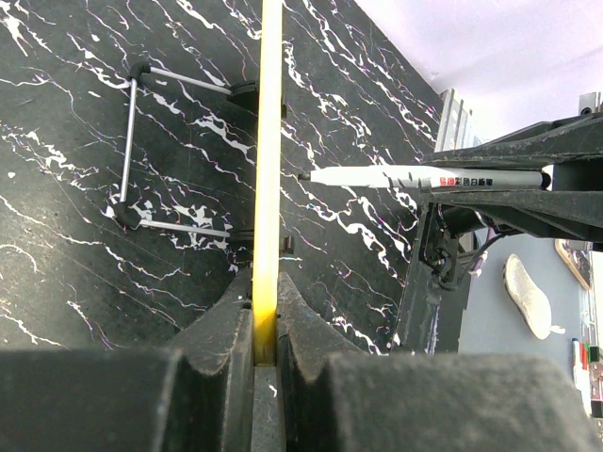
From where the camera sits, does the surface at (601, 282) lie nearer than the surface at (137, 108)?
no
For the surface at (538, 266) and the surface at (117, 39), which is farther from the camera? Tell me briefly.
the surface at (538, 266)
The surface at (510, 266) vs the surface at (309, 153): is the first one nearer the camera?
no
Would you say the surface at (31, 100) sits under 500 mm away from the camera?
yes
What distance is there between the surface at (137, 108) and the surface at (510, 266)? Answer in a sentence.
That's roughly 651 mm.
how far away is the surface at (31, 100) from the surface at (538, 266)
Tell me briefly.
Estimated: 862 mm.
